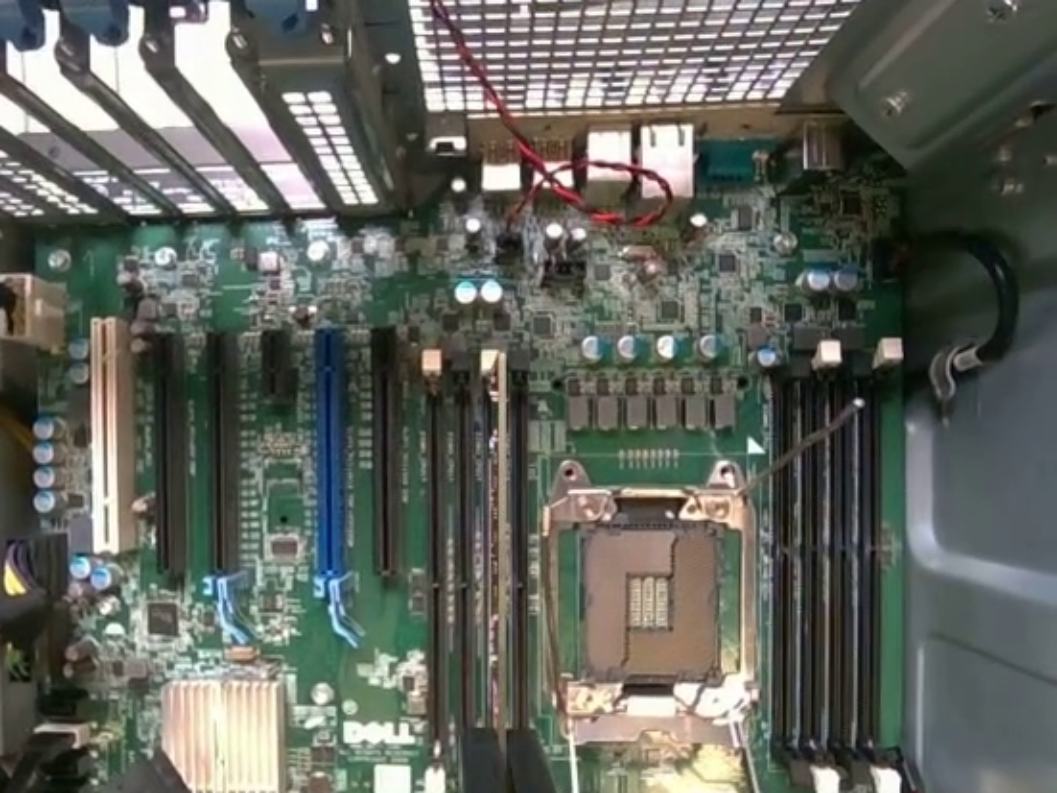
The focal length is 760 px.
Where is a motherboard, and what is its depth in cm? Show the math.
Position in the image: (394, 484)
Opposite edges: (69, 537), (903, 507)
Size in the image = √((903 − 69)² + (537 − 507)²) = 835 px
True size ≈ 30.9 cm
Depth = focal length × true size ÷ size in the image = 760 × 30.9 ÷ 835 = 28.1 cm
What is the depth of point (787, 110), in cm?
24.0
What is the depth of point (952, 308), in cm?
24.3
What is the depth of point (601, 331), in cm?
27.6
